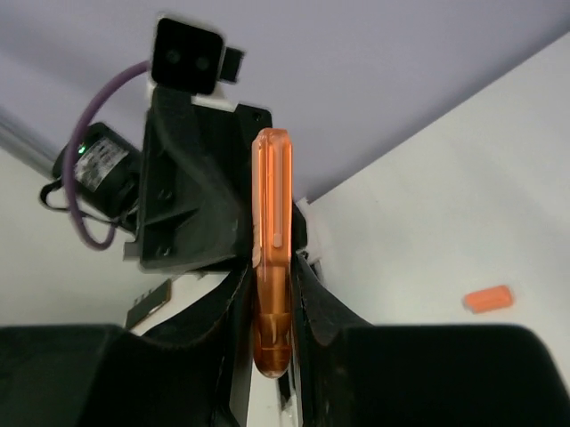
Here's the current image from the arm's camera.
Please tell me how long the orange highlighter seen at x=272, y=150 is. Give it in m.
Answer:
Roughly 0.09 meters.
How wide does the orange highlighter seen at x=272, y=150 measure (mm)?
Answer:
About 13 millimeters across.
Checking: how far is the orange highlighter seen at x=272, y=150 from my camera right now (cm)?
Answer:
The depth is 12 centimeters.
